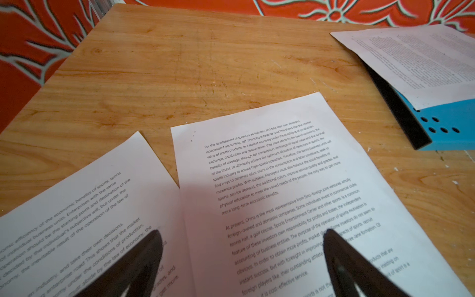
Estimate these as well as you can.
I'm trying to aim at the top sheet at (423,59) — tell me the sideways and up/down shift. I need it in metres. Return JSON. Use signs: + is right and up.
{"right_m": 0.315, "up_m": 0.080}
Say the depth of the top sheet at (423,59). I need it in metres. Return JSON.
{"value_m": 0.284}
